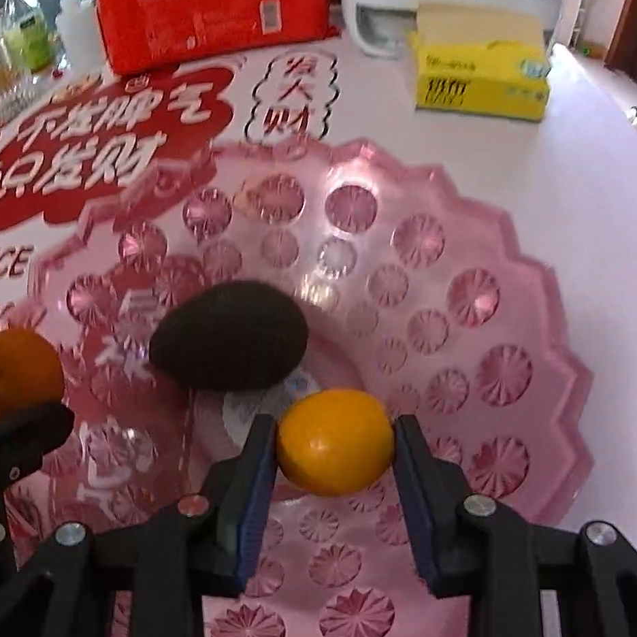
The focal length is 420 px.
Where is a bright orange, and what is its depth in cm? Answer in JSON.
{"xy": [334, 440], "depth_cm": 10.1}
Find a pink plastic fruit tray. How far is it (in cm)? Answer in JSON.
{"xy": [425, 305], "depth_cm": 21.4}
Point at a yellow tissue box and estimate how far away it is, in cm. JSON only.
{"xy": [474, 60], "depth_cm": 31.4}
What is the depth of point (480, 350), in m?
0.190
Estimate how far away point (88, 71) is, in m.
0.455
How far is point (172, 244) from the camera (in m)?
0.225
